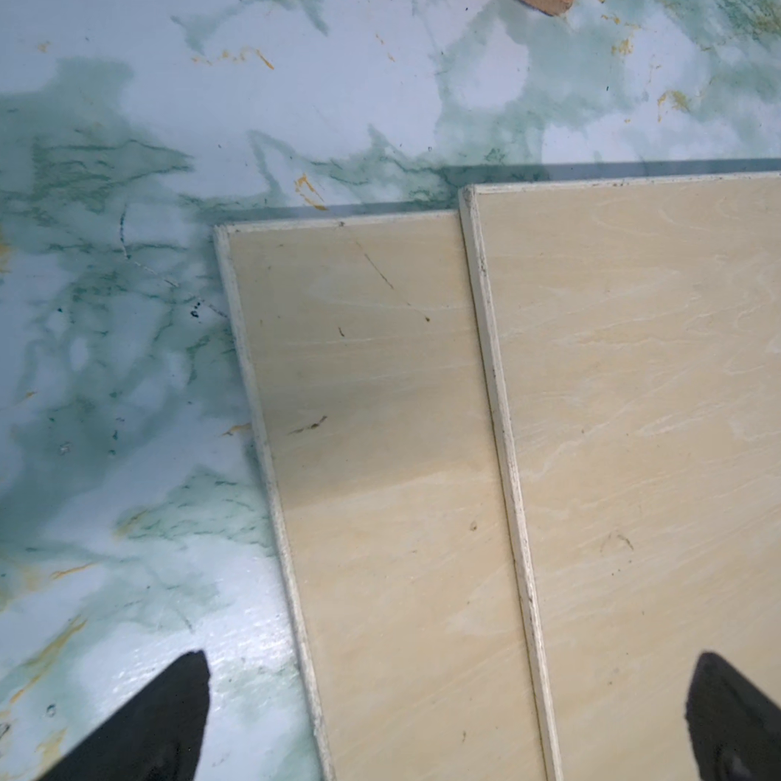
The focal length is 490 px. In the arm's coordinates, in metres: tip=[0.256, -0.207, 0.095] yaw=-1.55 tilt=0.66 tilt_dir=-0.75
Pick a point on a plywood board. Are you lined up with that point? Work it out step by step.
Plywood board: at (349, 296)
Going straight down, the gripper lands at: (326, 561)
Error right in the picture ≈ 0.006 m
Error up in the picture ≈ 0.081 m
Picture right, in the arm's axes = (cos(yaw), sin(yaw)) = (cos(-1.55), sin(-1.55)) = (0.021, -1.000)
Picture up, in the arm's axes = (-sin(yaw), cos(yaw)) = (1.000, 0.021)
Move = error right · picture right + error up · picture up = 0.006 · (0.021, -1.000) + 0.081 · (1.000, 0.021) = (0.081, -0.004) m
Goal = tip + move = (0.256, -0.207) + (0.081, -0.004) = (0.337, -0.211) m
Distance to move = √(0.081² + (-0.004)²) = 0.081 m
Lined up (within 0.02 m)? 0.081 ≥ 0.02, so no
